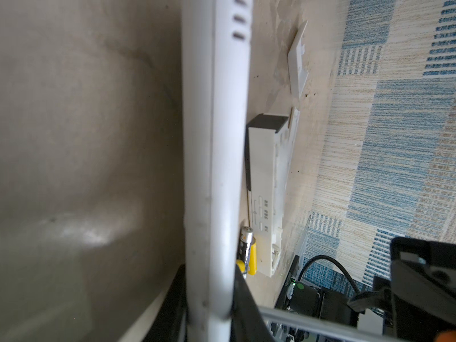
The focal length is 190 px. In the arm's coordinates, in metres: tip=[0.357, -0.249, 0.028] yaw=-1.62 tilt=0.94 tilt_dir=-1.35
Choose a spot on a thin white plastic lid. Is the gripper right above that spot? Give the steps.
Thin white plastic lid: at (297, 65)
Spot straight below the gripper: (183, 262)
Gap right in the image ~ 0.149 m
Gap up in the image ~ 0.114 m
Image right, in the arm's axes = (cos(yaw), sin(yaw)) = (cos(-1.62), sin(-1.62)) = (-0.049, -0.999)
Image up, in the arm's axes = (-sin(yaw), cos(yaw)) = (0.999, -0.049)
Move = gap right * image right + gap up * image up = 0.149 * (-0.049, -0.999) + 0.114 * (0.999, -0.049) = (0.107, -0.154) m
New position = tip + move = (0.357, -0.249) + (0.107, -0.154) = (0.464, -0.403) m
Length of the move = sqrt(0.107**2 + (-0.154)**2) = 0.188 m
Lined up (within 0.02 m)? 0.188 >= 0.02, so no
